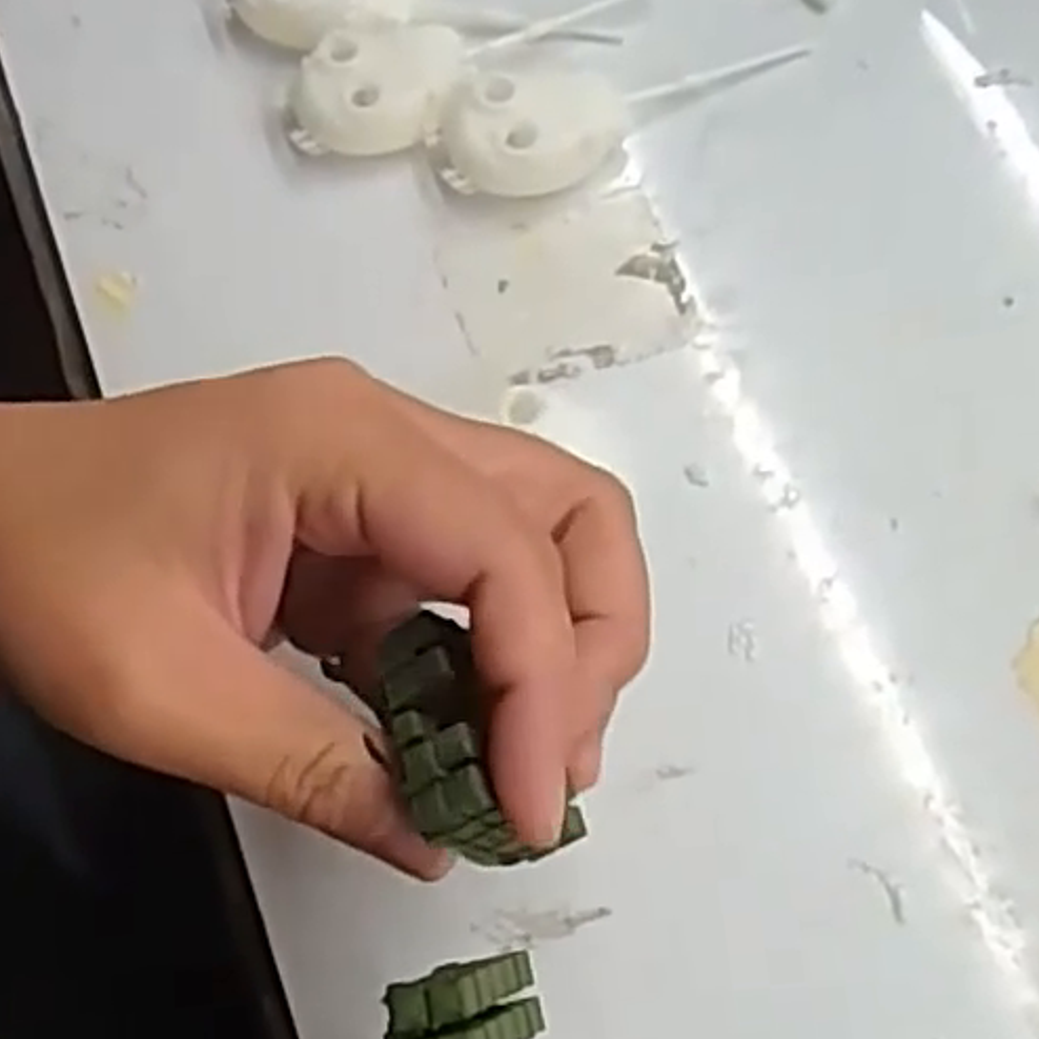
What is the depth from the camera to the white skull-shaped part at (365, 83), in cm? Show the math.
Edges: (294, 77), (461, 76)
True size across the line of sight: about 4.1 cm
Apparent size = sqrt((461 - 294)^2 + (77 - 76)^2) = 167 px
Focal length: about 1330 px
Distance from the camera = focal length * true size / apparent size = 1330 * 4.1 / 167 = 32.7 cm
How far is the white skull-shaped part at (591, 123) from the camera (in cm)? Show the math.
Edges: (466, 77), (799, 60)
True size across the line of sight: about 8.1 cm
Apparent size = sqrt((799 - 466)^2 + (77 - 60)^2) = 333 px
Distance from the camera = focal length * true size / apparent size = 1330 * 8.1 / 333 = 32.4 cm
